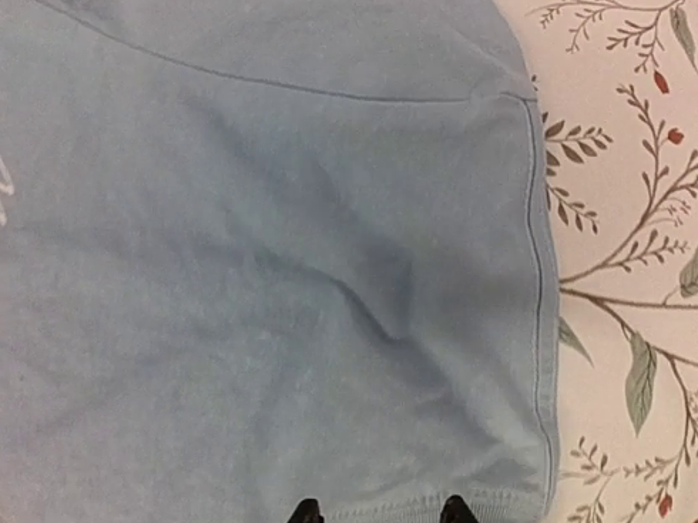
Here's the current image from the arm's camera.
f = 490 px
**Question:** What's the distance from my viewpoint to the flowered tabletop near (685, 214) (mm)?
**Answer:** 161 millimetres

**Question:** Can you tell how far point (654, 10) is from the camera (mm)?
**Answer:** 163 millimetres

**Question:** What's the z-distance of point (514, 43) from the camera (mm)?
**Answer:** 157 millimetres

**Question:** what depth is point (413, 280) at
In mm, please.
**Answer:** 148 millimetres

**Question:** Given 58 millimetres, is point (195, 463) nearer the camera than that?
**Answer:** no

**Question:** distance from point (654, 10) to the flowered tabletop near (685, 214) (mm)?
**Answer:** 92 millimetres

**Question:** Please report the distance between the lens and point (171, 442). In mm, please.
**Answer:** 141 millimetres

